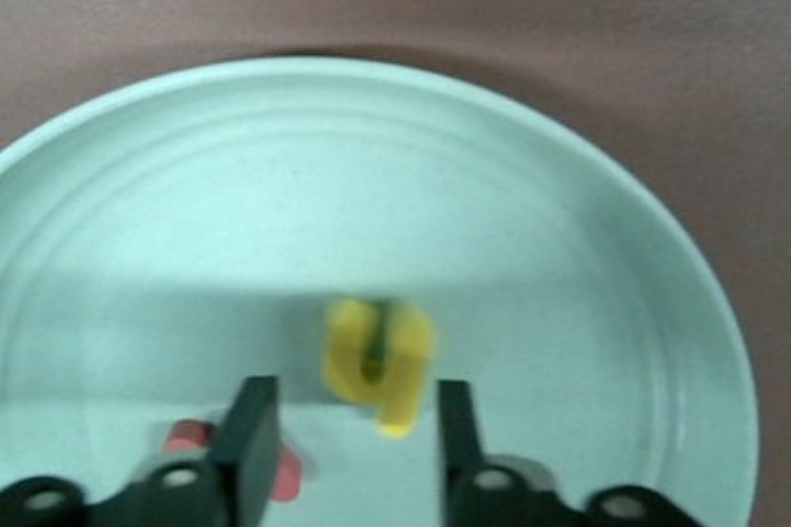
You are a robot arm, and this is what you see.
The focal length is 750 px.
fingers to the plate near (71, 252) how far Approximately 78 mm.
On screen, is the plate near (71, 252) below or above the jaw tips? Above.
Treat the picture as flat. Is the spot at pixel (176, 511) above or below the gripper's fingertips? Below.
